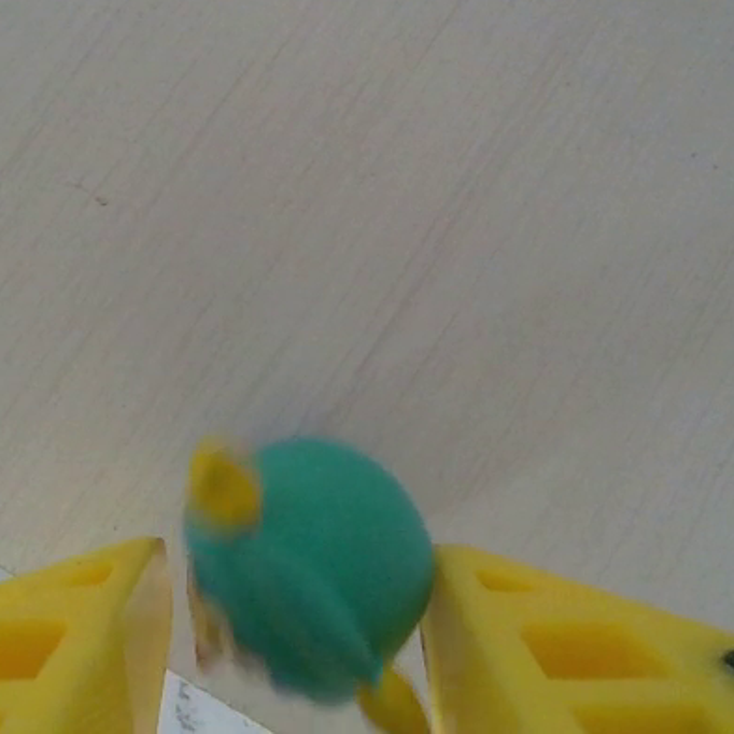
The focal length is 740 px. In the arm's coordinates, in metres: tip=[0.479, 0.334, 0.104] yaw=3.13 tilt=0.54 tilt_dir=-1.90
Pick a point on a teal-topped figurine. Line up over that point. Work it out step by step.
Teal-topped figurine: at (307, 542)
Where the gripper would land: (297, 575)
Error right in the image ≈ -0.001 m
Error up in the image ≈ 0.007 m
Image right, in the arm's axes = (cos(yaw), sin(yaw)) = (cos(3.13), sin(3.13)) = (-1.000, 0.012)
Image up, in the arm's axes = (-sin(yaw), cos(yaw)) = (-0.012, -1.000)
Move = error right × image right + error up × image up = -0.001 × (-1.000, 0.012) + 0.007 × (-0.012, -1.000) = (0.001, -0.007) m
Target = tip + move = (0.479, 0.334) + (0.001, -0.007) = (0.480, 0.327) m
Length of the move = √(0.001² + (-0.007)²) = 0.007 m
Already lined up (within 0.02 m)? 0.007 < 0.02, so yes
